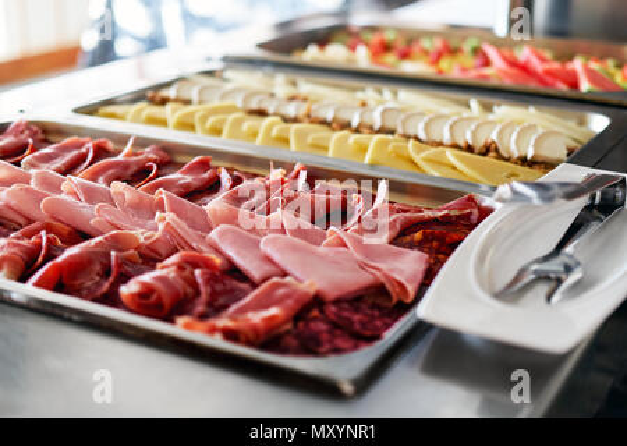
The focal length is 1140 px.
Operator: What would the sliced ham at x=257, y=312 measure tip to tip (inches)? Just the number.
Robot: 3.8
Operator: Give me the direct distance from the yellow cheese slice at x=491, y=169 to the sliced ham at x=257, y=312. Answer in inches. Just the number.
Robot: 16.4
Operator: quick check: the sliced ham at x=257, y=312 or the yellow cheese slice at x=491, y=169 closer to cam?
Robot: sliced ham
